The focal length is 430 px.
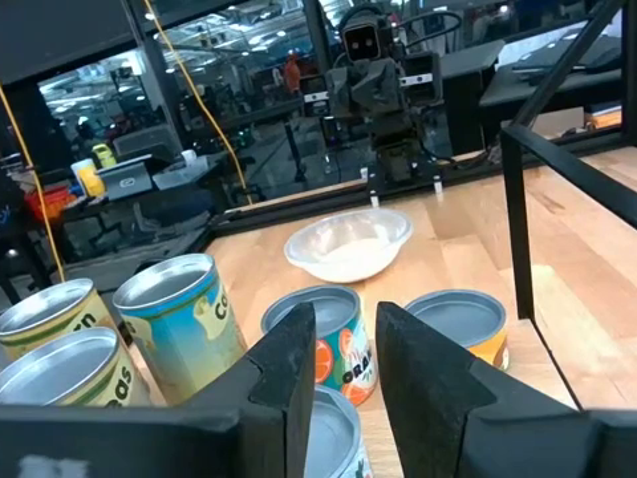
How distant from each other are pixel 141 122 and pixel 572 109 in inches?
123.81

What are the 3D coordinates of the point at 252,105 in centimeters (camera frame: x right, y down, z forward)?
(-53.7, -108.3, 348.0)

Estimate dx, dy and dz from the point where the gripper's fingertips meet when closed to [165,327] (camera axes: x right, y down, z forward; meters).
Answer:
(-0.101, 0.035, 0.153)

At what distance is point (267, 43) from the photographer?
11.041 ft

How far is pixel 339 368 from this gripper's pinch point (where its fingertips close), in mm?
167

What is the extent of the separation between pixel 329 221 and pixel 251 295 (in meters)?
0.151

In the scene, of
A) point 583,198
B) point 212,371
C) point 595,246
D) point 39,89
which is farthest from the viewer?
point 39,89

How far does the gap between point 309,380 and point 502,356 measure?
0.722ft

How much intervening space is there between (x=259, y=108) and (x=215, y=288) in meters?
3.413

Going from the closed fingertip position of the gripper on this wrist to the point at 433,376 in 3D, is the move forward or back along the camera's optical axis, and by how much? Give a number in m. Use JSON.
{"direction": "back", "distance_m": 0.040}

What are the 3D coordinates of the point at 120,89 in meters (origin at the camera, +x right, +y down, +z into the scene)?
(-1.535, -1.153, 3.258)

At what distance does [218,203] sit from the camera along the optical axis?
248.6 centimetres

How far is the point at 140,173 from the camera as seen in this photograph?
2.121m

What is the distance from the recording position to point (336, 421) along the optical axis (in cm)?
20.2

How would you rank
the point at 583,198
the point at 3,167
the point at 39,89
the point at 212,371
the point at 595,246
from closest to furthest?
1. the point at 212,371
2. the point at 595,246
3. the point at 583,198
4. the point at 3,167
5. the point at 39,89

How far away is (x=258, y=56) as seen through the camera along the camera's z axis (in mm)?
3389

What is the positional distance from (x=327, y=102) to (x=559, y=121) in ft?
2.031

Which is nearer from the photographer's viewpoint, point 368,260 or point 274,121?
point 368,260

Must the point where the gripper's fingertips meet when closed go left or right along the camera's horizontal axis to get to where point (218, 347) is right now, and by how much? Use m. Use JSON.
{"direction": "left", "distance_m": 0.073}

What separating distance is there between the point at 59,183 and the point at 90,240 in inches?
65.36

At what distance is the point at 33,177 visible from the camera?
2279mm

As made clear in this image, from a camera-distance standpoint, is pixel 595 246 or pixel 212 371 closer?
pixel 212 371

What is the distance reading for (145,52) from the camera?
318.9 centimetres

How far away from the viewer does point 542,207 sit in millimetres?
572

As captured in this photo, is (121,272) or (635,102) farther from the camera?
(121,272)

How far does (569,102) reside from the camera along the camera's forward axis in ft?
3.152

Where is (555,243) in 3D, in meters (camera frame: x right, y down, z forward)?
(0.260, 0.005, 0.478)
